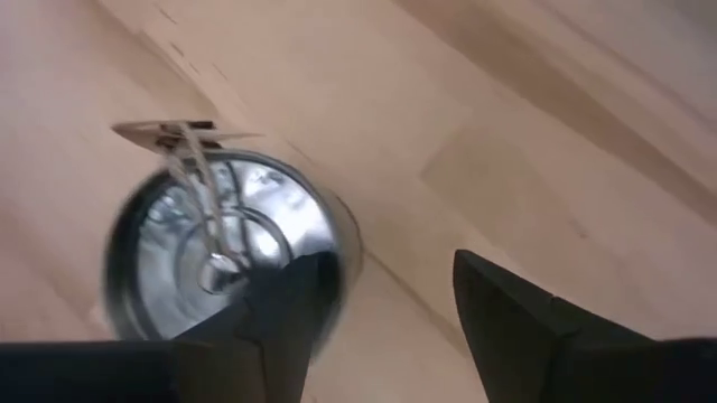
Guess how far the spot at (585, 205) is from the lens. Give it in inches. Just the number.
7.3
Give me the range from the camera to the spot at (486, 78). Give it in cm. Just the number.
19.3
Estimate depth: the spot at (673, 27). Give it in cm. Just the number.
18.6
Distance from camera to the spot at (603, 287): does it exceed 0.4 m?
No.
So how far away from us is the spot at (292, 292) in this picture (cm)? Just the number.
7.5
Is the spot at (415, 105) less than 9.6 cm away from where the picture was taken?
No.
